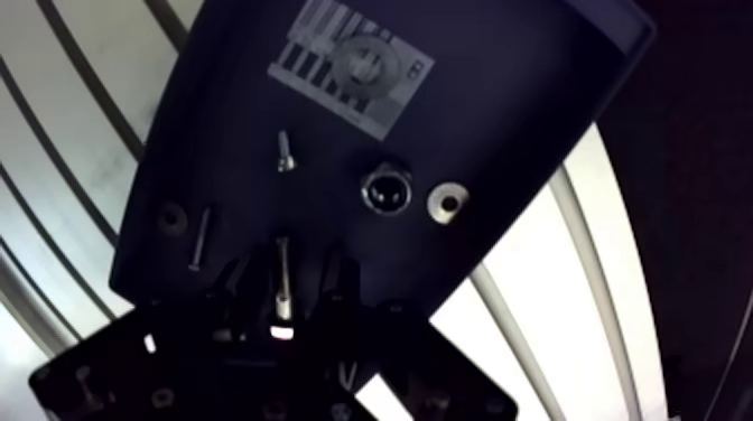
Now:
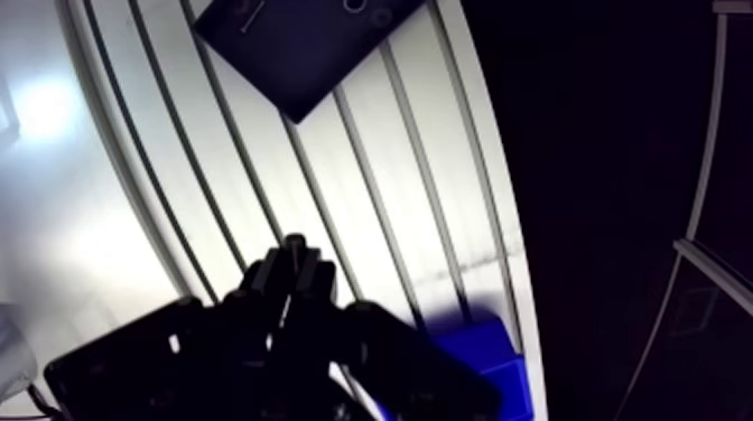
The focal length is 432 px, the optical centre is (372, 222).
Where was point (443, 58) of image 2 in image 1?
[572, 245]
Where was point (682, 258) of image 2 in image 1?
out of view
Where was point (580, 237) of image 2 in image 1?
[672, 219]
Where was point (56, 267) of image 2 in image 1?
out of view
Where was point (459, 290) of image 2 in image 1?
out of view
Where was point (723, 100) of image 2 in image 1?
out of view
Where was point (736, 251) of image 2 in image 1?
out of view
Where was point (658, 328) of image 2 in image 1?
out of view
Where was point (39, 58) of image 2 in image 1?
out of view
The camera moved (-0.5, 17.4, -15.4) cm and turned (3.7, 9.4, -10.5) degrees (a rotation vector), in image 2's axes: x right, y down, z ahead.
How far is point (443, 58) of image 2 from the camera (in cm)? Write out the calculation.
Same point in image 1: (572, 245)
Lens distortion: too large to triangulate
Estimated depth ≈ 34.2 cm
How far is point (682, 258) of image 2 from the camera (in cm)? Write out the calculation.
Same point in image 1: out of view, so can't triangulate
Estimated depth ≈ 149.3 cm
